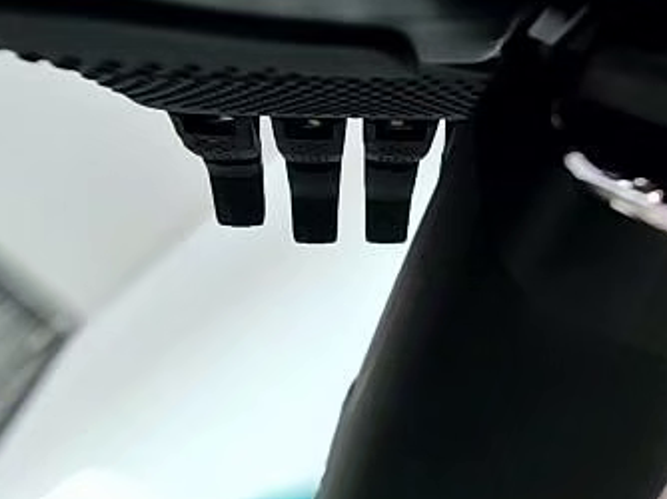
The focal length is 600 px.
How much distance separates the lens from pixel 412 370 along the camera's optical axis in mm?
64

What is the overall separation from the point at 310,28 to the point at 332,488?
55 millimetres

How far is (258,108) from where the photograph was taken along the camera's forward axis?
0.278ft

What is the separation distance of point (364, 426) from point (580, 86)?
0.044 meters

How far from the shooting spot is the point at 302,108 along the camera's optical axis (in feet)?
0.273

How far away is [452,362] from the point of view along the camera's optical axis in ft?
0.198

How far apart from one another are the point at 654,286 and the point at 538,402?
1.6 cm

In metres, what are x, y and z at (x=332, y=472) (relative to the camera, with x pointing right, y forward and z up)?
(0.000, 0.078, -0.028)

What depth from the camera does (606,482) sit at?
0.060 m

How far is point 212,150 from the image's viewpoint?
0.132 metres

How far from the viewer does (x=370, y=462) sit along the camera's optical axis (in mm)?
70

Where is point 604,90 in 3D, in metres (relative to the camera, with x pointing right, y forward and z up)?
(0.024, 0.053, 0.014)

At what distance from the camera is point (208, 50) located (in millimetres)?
61

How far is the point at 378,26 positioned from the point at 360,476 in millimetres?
50

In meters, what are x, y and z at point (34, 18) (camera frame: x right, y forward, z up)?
(-0.027, 0.057, 0.021)

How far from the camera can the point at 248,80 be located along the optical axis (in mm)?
72

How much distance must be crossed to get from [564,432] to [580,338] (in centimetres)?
1.1
